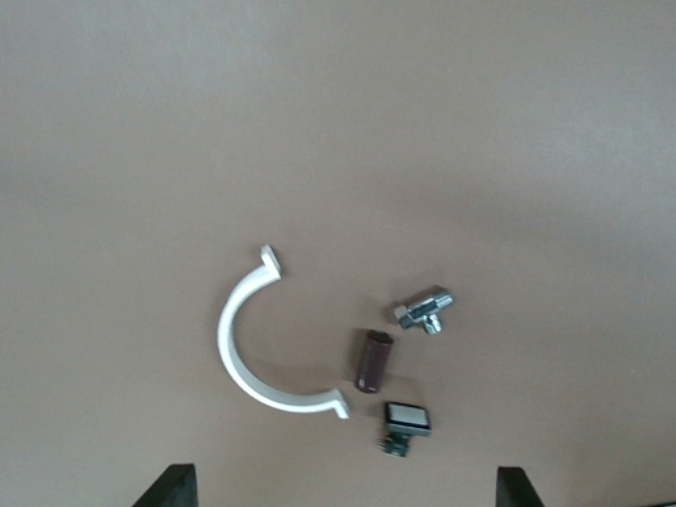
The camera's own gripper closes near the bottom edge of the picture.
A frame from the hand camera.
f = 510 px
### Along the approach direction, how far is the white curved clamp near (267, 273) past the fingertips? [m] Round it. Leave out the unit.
0.33

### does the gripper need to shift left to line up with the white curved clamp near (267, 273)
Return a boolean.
True

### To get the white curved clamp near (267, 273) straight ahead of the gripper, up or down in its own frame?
up

